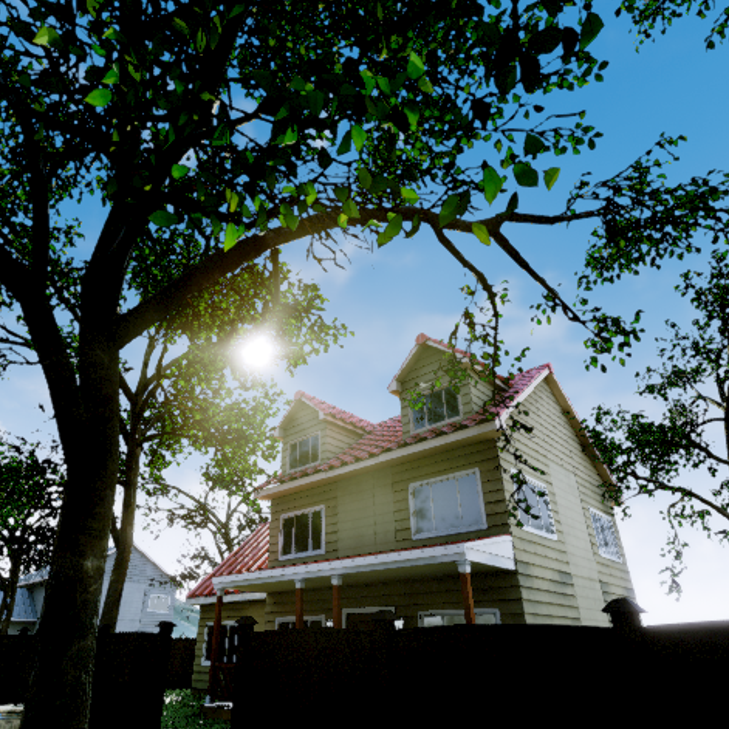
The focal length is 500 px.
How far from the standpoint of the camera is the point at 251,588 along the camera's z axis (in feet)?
44.1

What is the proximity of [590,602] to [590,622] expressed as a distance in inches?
22.1

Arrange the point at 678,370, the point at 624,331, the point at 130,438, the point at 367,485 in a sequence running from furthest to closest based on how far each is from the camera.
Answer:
the point at 678,370 > the point at 130,438 > the point at 367,485 > the point at 624,331

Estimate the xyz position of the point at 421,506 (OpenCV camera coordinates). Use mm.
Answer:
(1385, 3590, 12337)

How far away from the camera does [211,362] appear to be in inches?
419

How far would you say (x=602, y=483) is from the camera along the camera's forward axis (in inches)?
625

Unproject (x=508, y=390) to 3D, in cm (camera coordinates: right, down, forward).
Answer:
(385, 77, 1388)

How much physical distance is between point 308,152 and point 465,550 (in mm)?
10674

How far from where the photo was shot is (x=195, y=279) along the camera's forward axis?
6.65 meters

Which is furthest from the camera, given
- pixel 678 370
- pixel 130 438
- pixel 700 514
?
pixel 678 370

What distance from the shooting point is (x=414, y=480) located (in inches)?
501

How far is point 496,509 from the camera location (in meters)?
11.0

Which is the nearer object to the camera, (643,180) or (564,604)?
(643,180)

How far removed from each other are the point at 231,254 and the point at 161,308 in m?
1.23

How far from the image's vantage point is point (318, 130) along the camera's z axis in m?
13.1

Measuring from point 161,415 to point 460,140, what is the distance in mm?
19030

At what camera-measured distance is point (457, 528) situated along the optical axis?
11.5 metres

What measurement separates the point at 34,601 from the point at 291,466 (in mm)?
36838

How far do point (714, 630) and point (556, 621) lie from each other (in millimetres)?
7476

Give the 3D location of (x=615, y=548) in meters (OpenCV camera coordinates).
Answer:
(7.74, 5.81, 15.90)

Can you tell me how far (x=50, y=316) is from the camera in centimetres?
547

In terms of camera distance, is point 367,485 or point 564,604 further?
point 367,485

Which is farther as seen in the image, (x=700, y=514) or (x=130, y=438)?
(x=130, y=438)
